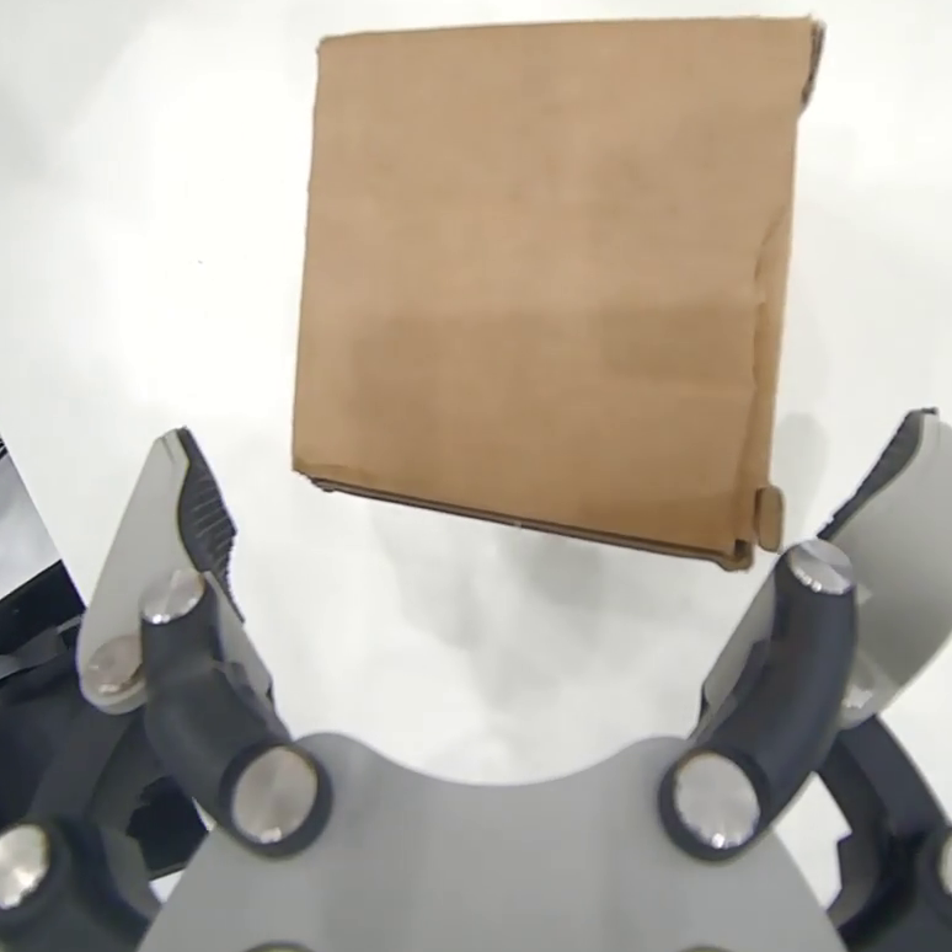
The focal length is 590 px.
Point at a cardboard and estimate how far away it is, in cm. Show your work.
Position in the image: (549, 225)
Opposite edges: (531, 525), (572, 23)
Size in the image = sqrt((572 - 531)^2 + (525 - 23)^2) = 504 px
Real size: about 7.9 cm
Distance from the camera = focal length * real size / size in the image = 590 * 7.9 / 504 = 9.2 cm
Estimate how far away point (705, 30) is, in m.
0.085
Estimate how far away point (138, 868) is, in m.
0.066
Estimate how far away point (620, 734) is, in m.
0.184
